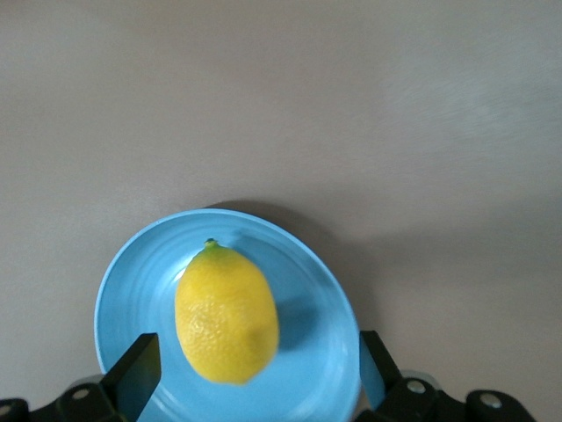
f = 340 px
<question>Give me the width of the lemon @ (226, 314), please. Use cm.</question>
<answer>5.9</answer>
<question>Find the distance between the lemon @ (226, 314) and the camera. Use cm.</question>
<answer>18.8</answer>
